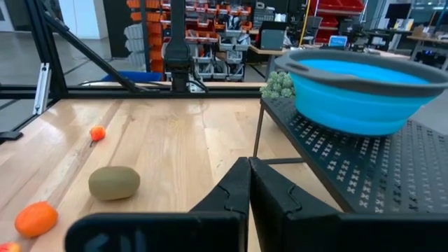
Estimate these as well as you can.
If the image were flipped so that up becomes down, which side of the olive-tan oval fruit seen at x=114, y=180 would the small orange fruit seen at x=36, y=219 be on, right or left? left
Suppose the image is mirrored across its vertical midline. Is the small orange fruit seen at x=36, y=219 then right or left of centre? right
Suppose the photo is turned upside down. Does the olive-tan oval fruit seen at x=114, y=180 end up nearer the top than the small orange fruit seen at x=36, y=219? no
